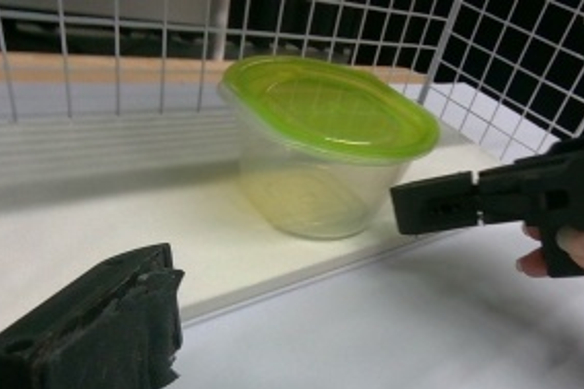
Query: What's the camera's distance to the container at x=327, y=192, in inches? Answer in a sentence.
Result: The container at x=327, y=192 is at a depth of 8.2 inches.
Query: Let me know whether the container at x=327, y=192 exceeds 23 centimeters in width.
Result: No.
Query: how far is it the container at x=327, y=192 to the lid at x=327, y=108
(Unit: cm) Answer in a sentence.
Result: The direct distance between the container at x=327, y=192 and the lid at x=327, y=108 works out to 5.1 centimeters.
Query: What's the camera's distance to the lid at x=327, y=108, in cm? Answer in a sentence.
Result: From where the picture was taken, the lid at x=327, y=108 is about 23.1 centimeters away.
